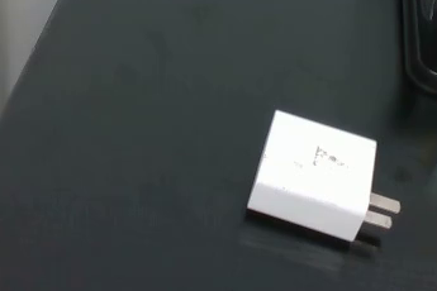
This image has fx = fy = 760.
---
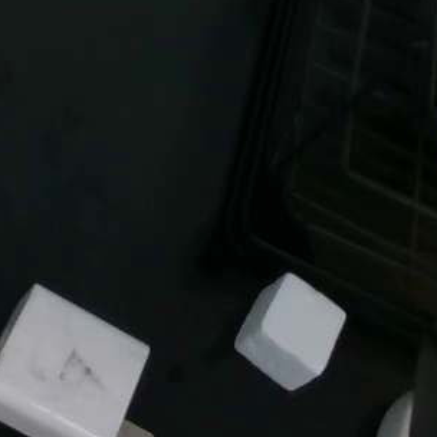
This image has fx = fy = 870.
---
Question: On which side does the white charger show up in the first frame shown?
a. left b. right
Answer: b.

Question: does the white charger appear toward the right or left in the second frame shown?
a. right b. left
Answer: b.

